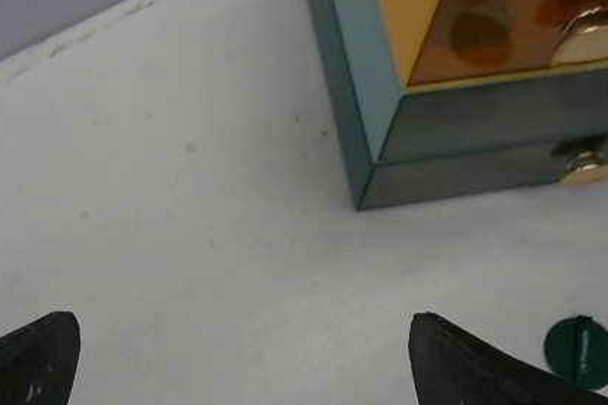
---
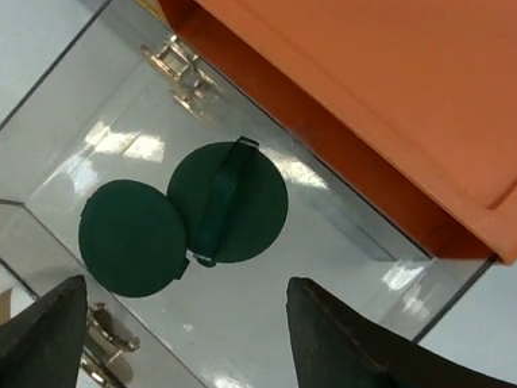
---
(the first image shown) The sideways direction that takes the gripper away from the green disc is left.
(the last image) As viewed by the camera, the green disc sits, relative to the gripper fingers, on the left.
